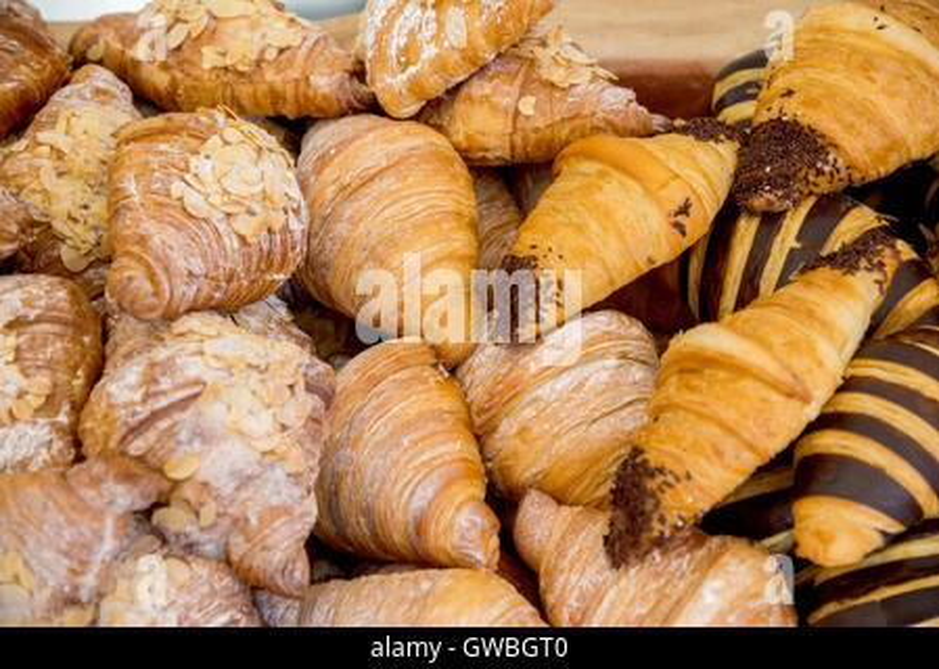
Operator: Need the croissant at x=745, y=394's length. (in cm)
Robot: approx. 14.0 centimeters
